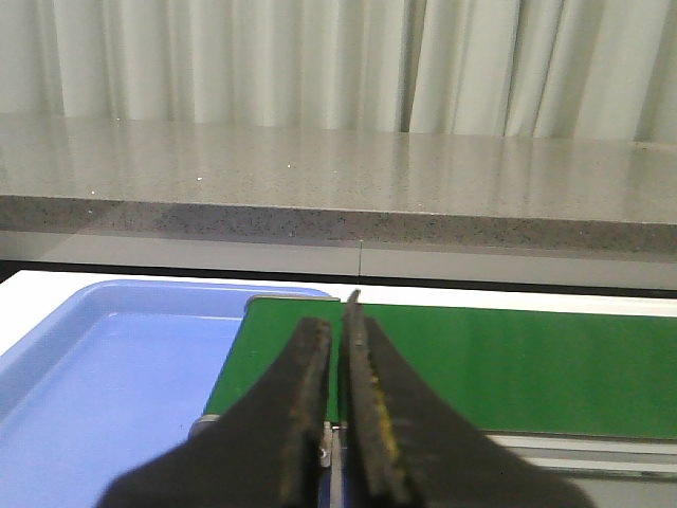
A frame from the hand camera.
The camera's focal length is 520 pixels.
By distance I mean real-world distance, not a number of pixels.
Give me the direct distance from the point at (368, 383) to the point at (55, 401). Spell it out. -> Sixteen inches
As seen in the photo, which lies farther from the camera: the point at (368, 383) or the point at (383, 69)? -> The point at (383, 69)
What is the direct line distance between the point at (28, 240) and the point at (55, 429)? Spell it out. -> Thirteen inches
